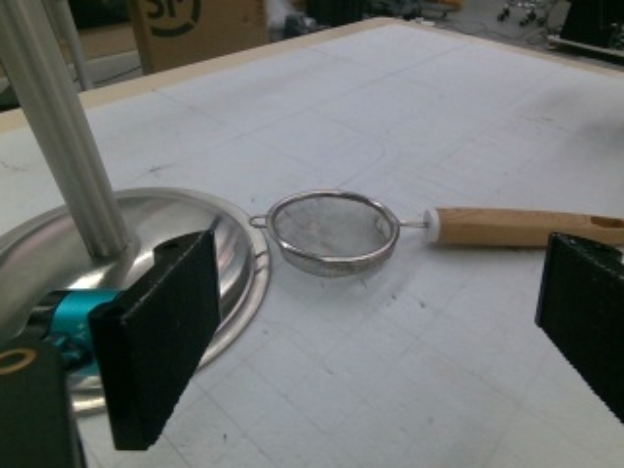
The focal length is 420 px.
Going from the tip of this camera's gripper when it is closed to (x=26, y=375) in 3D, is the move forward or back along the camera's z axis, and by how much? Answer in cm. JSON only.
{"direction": "back", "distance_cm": 5.7}

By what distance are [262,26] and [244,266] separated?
6.154 ft

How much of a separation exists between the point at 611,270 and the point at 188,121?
33.6cm

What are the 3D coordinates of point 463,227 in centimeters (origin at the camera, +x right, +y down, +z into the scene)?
(8.2, -0.4, 22.3)

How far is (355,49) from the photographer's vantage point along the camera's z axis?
1.695 ft

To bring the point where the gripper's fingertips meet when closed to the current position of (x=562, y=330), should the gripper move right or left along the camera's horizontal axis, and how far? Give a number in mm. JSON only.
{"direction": "right", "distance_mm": 36}

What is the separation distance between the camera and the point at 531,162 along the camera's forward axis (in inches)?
12.23

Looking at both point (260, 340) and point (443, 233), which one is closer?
point (260, 340)

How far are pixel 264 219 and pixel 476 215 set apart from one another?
0.121m

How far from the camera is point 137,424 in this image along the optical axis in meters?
0.067

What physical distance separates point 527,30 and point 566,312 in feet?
12.206

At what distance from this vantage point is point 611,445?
0.149m

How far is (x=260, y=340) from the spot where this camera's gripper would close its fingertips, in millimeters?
92

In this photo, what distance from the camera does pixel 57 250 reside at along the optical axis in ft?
0.695

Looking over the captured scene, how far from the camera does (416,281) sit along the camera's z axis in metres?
0.215

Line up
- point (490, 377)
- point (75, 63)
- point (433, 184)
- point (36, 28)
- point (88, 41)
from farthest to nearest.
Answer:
1. point (88, 41)
2. point (75, 63)
3. point (433, 184)
4. point (490, 377)
5. point (36, 28)

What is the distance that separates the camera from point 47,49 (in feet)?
0.494

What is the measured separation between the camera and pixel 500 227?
0.225 meters

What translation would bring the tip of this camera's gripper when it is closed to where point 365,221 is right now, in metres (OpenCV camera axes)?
(0.016, -0.015, 0.140)

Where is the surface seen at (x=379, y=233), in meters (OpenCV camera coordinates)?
(0.039, -0.001, 0.244)

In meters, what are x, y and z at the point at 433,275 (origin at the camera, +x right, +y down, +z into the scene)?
(0.064, 0.022, 0.217)

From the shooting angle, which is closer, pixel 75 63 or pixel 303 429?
pixel 303 429

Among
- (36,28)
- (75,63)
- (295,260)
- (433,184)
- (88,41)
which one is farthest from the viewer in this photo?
(88,41)

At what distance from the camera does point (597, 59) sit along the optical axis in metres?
2.583

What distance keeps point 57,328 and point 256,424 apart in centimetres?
10.1

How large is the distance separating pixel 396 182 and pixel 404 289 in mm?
99

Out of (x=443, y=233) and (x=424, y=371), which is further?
(x=443, y=233)
